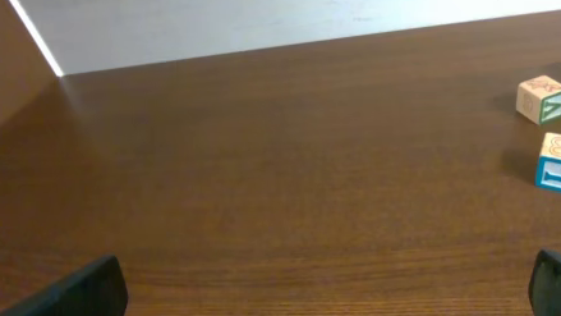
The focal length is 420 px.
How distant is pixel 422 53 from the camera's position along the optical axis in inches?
20.12

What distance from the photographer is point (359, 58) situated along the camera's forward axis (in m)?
0.539

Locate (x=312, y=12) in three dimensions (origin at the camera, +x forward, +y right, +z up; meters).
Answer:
(0.591, 0.047, 0.212)

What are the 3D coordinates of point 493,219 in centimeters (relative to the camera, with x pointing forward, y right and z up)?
(28.8, 15.5, -4.5)

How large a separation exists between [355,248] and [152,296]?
150 mm

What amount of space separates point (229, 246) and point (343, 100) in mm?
217

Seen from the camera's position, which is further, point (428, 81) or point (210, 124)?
point (210, 124)

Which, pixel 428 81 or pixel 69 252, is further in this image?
pixel 428 81

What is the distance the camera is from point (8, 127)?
24.42 inches

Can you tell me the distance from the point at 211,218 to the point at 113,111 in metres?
0.292

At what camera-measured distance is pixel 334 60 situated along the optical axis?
548 mm

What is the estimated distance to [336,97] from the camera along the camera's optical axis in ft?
1.547

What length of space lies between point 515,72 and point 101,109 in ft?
1.744

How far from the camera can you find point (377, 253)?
293mm

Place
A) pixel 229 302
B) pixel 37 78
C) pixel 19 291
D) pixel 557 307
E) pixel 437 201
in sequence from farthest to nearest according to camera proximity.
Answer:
1. pixel 37 78
2. pixel 19 291
3. pixel 437 201
4. pixel 229 302
5. pixel 557 307

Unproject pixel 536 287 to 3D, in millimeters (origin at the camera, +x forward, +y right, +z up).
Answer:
(89, 58, -29)

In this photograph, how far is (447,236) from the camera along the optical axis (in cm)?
28.8

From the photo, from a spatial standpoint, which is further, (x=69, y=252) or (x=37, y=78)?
(x=37, y=78)

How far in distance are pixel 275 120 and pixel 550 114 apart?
0.275 metres

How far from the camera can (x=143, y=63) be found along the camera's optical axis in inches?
27.56

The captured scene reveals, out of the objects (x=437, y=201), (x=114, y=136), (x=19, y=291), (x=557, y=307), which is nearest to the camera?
(x=557, y=307)

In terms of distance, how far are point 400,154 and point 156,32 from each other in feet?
1.505

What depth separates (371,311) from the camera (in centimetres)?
26.1
